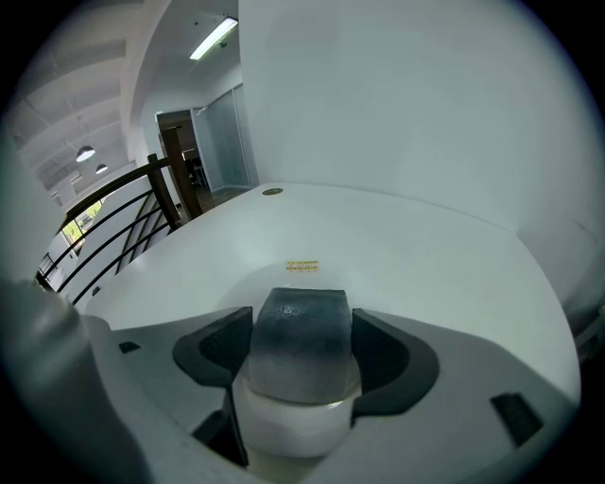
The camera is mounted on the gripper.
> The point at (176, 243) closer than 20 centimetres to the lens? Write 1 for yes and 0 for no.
0
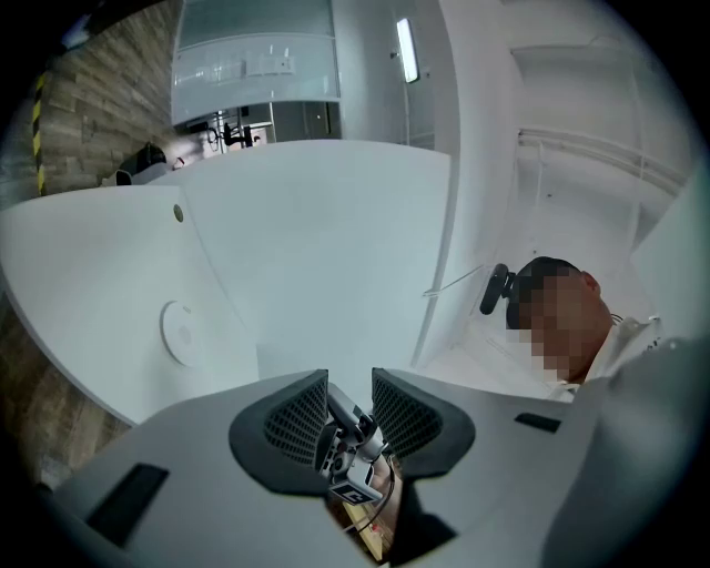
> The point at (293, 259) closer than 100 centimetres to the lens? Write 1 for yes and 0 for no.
1
